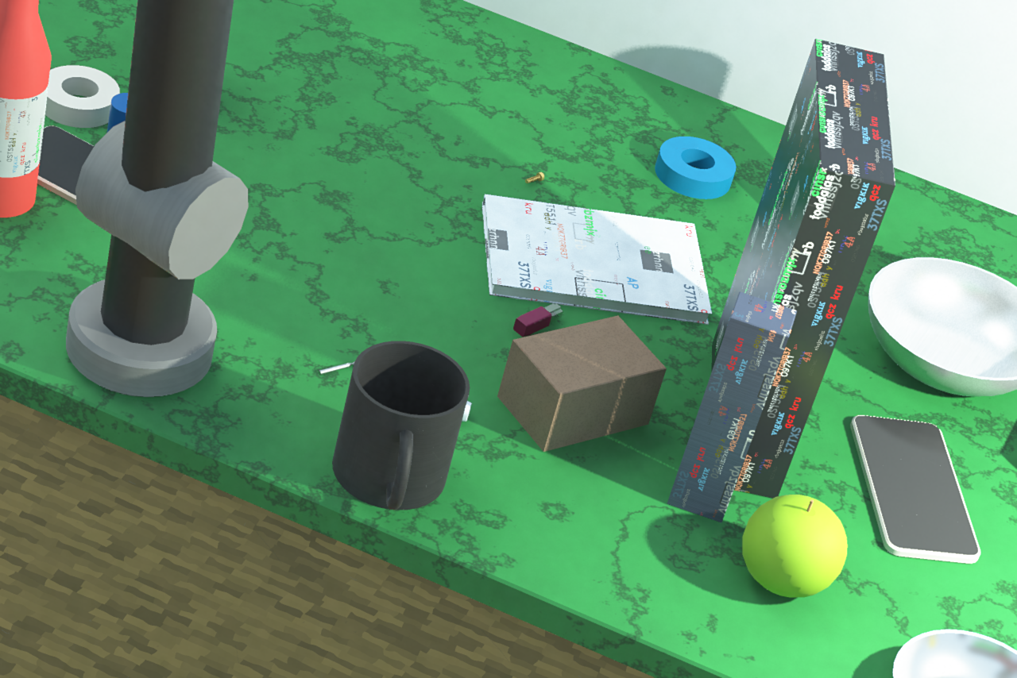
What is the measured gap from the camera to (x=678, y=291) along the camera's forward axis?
205.9 cm

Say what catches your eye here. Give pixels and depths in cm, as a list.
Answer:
- phone (914, 490): 192.2 cm
- bowl (947, 325): 211.6 cm

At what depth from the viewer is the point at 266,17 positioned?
2287mm

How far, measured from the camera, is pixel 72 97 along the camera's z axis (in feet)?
6.83

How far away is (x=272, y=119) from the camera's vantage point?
2.15 metres

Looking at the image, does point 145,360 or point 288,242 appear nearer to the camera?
point 145,360

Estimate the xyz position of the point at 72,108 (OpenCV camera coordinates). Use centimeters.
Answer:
(-37.1, -19.7, 207.0)

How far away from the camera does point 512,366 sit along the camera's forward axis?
1.89 meters

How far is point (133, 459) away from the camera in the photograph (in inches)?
112.84

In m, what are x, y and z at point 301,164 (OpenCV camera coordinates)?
(-0.180, -0.151, 2.109)

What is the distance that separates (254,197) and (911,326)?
576mm

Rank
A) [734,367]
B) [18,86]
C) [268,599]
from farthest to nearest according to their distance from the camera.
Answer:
1. [268,599]
2. [18,86]
3. [734,367]

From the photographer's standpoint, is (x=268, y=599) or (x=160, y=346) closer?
(x=160, y=346)

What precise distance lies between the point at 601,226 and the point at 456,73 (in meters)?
0.26

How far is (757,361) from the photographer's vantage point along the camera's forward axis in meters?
1.76

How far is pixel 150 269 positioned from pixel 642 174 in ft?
1.93

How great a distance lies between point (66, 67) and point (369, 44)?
0.31 meters

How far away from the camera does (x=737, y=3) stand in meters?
2.28
